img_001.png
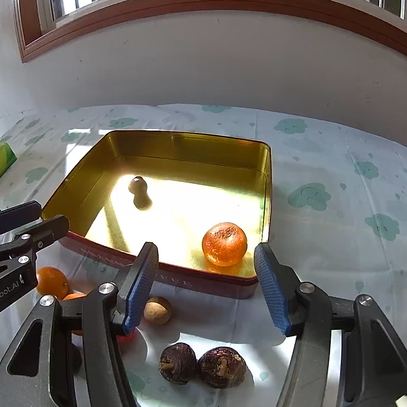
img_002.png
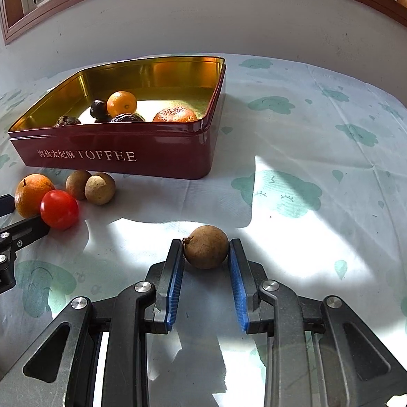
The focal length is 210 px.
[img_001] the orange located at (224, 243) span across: 41 mm
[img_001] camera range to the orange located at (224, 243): 181 mm
